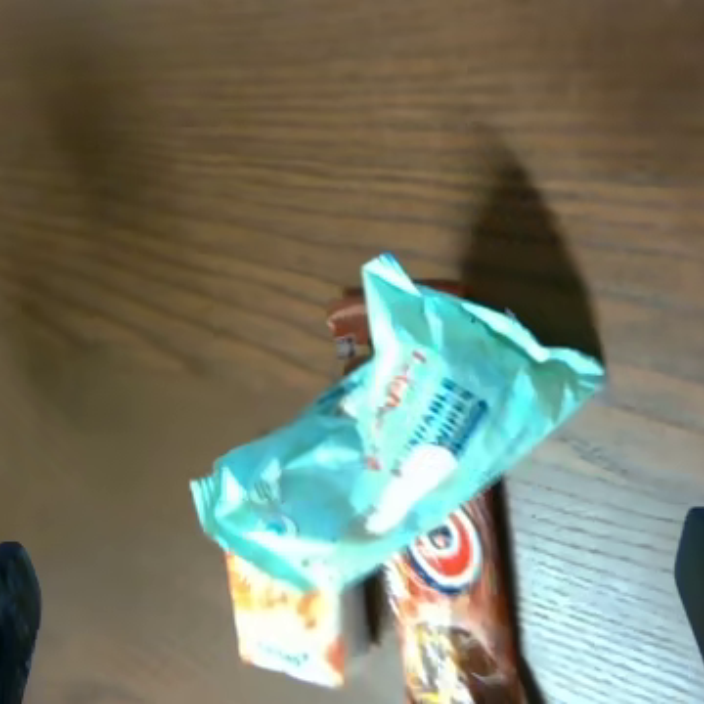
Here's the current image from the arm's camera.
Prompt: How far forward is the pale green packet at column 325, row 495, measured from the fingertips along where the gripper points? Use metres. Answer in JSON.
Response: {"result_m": 0.086}

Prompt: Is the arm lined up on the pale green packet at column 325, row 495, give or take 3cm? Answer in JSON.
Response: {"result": false}

